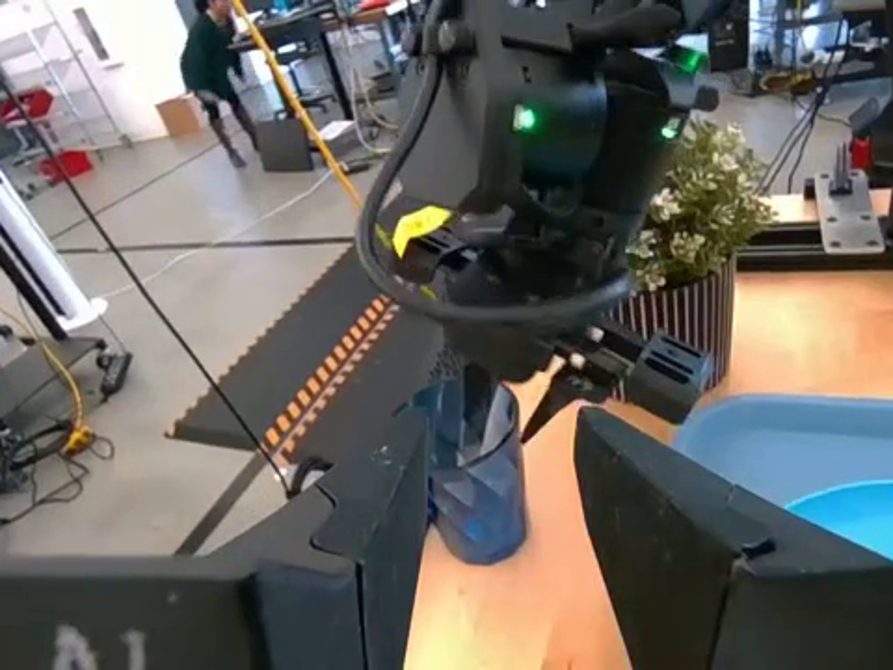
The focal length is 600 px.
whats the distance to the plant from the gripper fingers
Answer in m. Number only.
0.358
